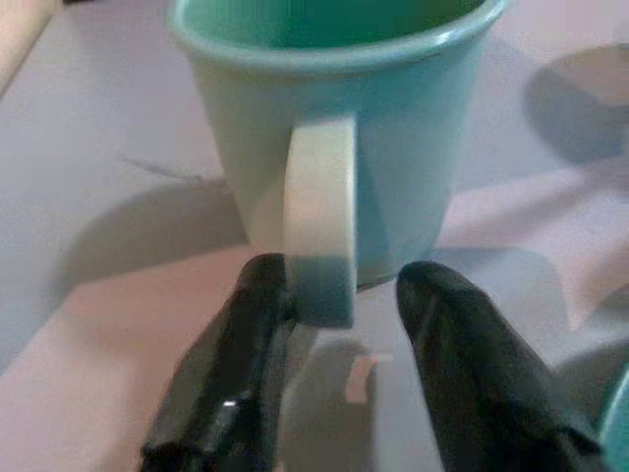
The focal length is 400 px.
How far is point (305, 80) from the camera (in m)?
0.076
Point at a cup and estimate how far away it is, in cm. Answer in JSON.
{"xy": [337, 98], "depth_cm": 7.9}
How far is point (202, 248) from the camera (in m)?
0.154
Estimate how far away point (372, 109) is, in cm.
8.4
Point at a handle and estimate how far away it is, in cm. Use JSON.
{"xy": [319, 184], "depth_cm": 7.3}
